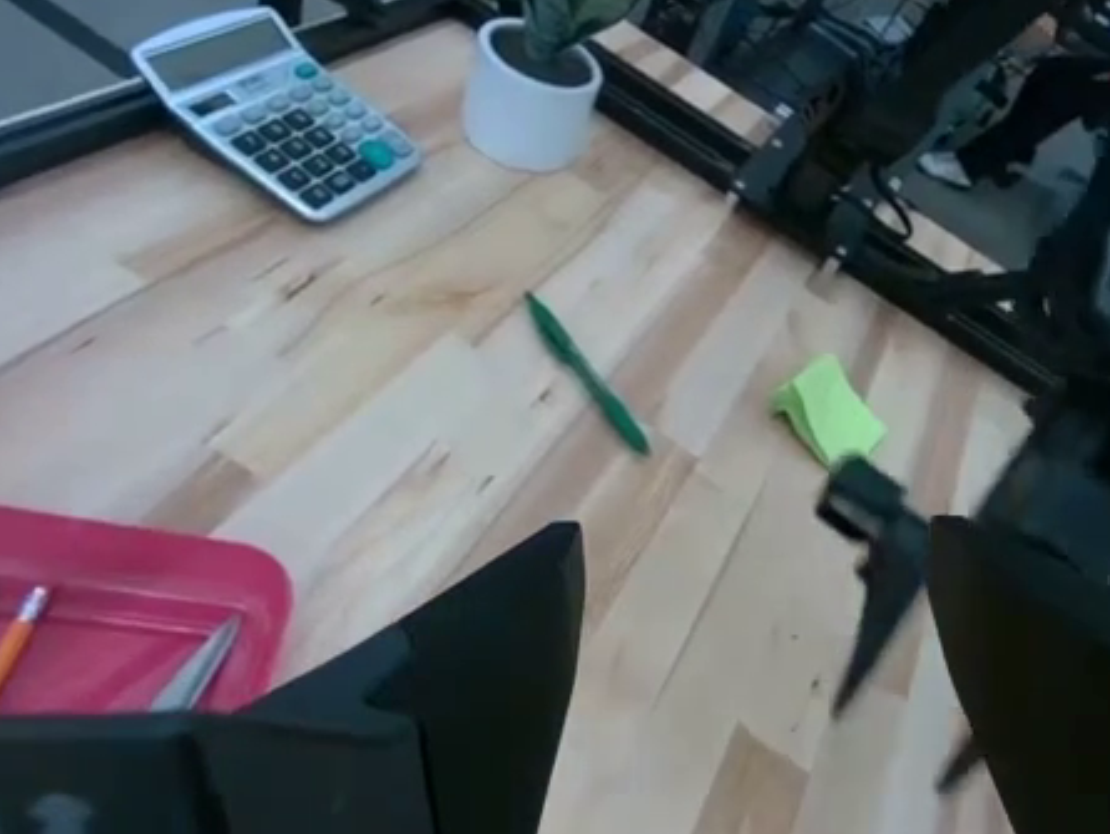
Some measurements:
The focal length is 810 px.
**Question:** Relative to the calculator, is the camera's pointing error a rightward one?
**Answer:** Yes

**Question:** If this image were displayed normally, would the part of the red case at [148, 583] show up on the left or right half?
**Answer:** Left

